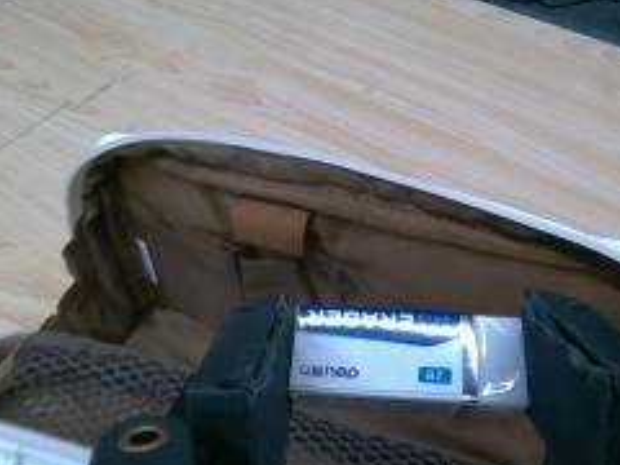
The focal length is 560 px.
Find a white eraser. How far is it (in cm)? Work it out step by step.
Pixel: (393, 355)
Edges: (408, 401), (414, 311)
Apparent span = √((414 − 408)² + (401 − 311)²) = 90 px
Real span ≈ 1.6 cm
Depth = focal length × real span ÷ apparent span = 560 × 1.6 ÷ 90 = 10.0 cm
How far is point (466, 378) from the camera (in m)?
0.09
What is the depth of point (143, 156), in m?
0.18
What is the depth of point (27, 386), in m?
0.17
